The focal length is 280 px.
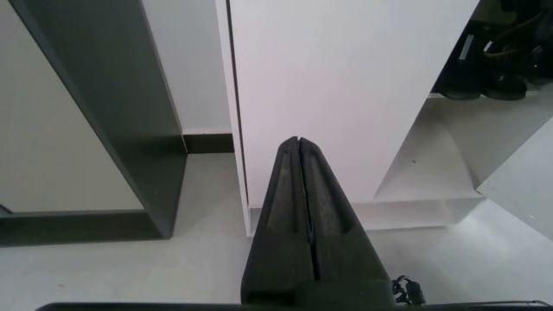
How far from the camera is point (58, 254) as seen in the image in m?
0.42

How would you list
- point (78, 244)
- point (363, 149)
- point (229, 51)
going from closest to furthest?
point (229, 51) → point (363, 149) → point (78, 244)

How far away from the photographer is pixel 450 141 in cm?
44.7

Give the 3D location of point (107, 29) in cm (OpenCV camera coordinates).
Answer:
(-16.1, -12.3, 26.7)

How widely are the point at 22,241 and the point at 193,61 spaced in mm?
371

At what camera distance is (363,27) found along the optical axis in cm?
19.8

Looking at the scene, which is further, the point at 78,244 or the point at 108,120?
the point at 78,244

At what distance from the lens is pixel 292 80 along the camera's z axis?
226 millimetres

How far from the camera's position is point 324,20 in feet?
0.63

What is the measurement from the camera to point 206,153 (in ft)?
1.85

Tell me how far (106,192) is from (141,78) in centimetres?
14.3

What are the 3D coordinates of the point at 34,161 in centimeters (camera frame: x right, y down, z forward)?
(-24.1, 0.3, 28.0)

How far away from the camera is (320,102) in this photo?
24.6 centimetres

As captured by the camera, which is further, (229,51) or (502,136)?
(502,136)

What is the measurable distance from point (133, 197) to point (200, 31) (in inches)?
9.23

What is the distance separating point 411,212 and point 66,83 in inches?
18.49

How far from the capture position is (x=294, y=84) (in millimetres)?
229

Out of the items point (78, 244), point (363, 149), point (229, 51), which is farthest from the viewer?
point (78, 244)

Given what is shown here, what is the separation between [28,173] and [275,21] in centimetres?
29.8

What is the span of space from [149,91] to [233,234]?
0.25 m

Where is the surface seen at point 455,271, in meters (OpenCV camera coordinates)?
(0.276, 0.173, 0.427)

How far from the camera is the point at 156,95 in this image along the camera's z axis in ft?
1.30

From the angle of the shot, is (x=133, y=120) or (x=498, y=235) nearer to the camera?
(x=133, y=120)
